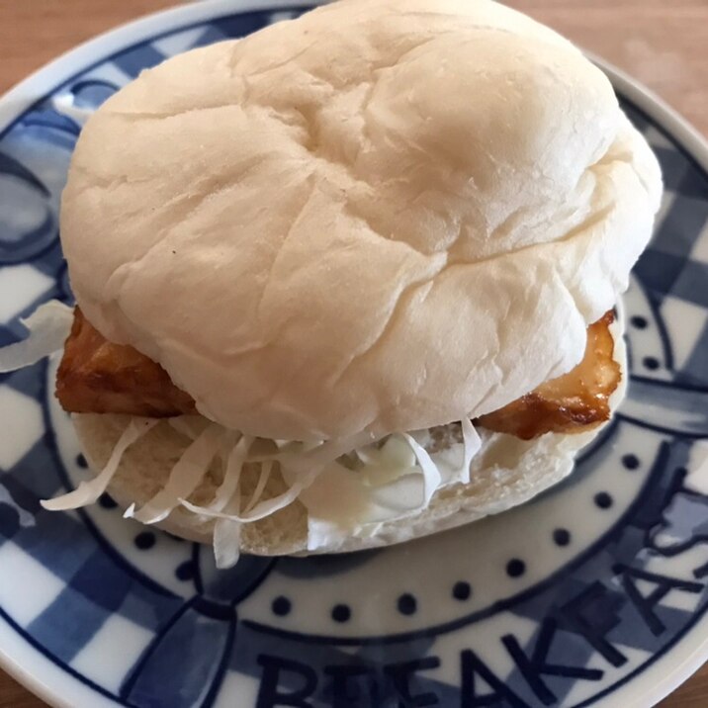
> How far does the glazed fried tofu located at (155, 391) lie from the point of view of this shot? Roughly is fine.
about 21 centimeters
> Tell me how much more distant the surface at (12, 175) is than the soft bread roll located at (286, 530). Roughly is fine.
about 4 centimeters
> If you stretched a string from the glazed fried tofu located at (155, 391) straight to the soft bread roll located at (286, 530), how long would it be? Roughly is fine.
about 4 centimeters
